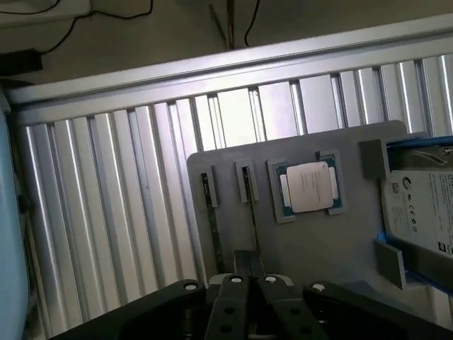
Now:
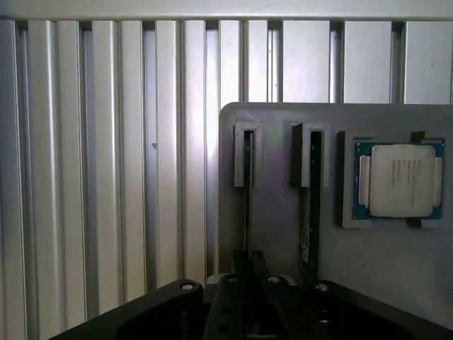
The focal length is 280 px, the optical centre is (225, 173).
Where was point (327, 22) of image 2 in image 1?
[246, 89]
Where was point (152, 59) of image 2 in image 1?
[136, 132]
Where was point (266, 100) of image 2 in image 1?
[215, 147]
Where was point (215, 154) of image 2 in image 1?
[188, 186]
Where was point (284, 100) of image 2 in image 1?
[227, 145]
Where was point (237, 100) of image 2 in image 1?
[196, 150]
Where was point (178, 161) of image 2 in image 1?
[164, 196]
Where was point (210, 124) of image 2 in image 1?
[181, 168]
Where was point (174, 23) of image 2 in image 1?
[147, 107]
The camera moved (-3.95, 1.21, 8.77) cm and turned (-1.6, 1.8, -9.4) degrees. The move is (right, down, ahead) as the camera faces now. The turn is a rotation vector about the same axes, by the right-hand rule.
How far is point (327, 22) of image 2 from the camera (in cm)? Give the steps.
In image 1: (246, 89)
Lens distortion: small
Corrected for the turn = (246, 89) rotated by (1.6, -1.8, 9.4) degrees = (252, 85)
Parallax in x = 252 - 327 = -75 px
Pixels from centre = 252 - 225 = 27 px
Depth = (focal length * move right - pixels from centre * move ahead) / parallax = (280 * (-3.95) - 27 * 8.77) / (-75) = (-1106 - 236.79) / (-75) = -1342.79 / (-75) = 17.9 cm
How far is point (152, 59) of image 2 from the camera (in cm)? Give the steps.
In image 1: (136, 132)
Lens distortion: small
Corrected for the turn = (136, 132) rotated by (1.6, -1.8, 9.4) degrees = (134, 109)
Parallax in y = 109 - 59 = 50 px
Pixels from centre = 109 - 173 = -64 px
Depth = (focal length * move down - pixels from centre * move ahead) / parallax = (280 * 1.21 - (-64) * 8.77) / 50 = (338.8 - (-561.28)) / 50 = 900.08 / 50 = 18.0 cm
